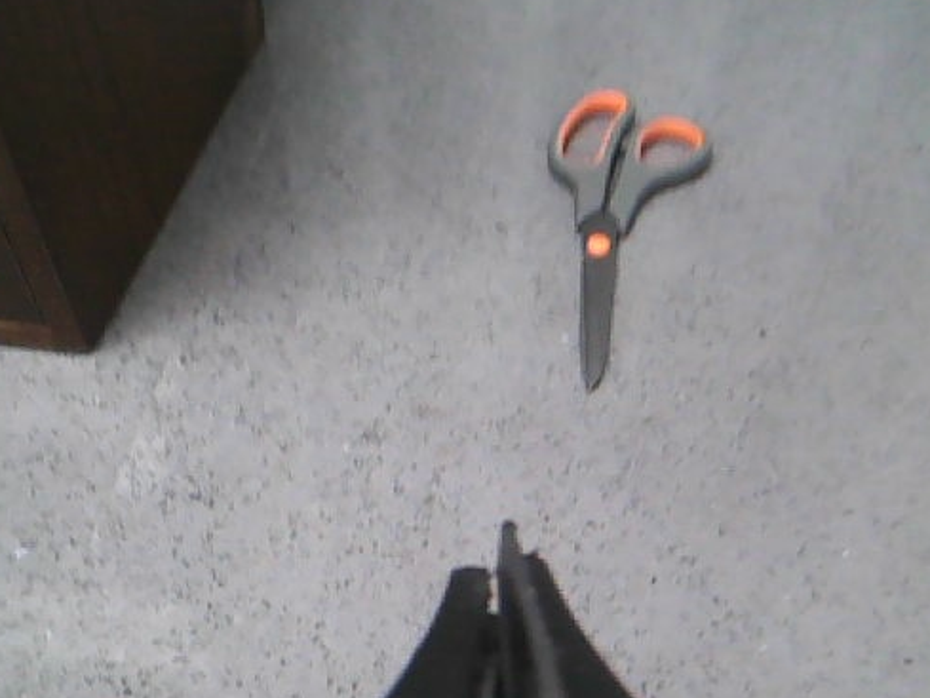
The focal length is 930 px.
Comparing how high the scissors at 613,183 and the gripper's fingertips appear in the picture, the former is higher.
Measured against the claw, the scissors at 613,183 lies right.
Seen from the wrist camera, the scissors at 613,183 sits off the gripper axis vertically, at 2 mm up.
